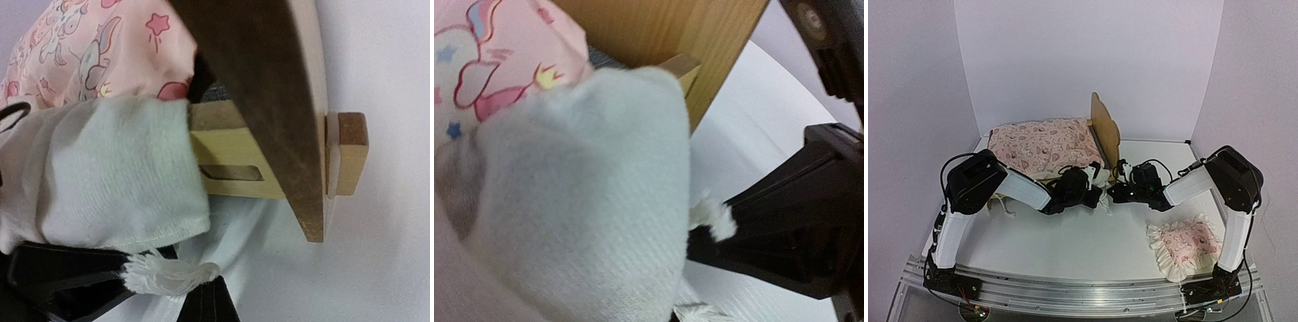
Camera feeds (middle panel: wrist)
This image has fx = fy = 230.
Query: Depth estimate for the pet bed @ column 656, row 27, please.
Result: 9 centimetres
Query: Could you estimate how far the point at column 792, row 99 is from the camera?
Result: 32 centimetres
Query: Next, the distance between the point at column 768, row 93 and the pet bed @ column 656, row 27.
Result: 29 centimetres
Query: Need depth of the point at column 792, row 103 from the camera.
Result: 31 centimetres
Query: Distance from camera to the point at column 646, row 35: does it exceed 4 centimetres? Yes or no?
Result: Yes
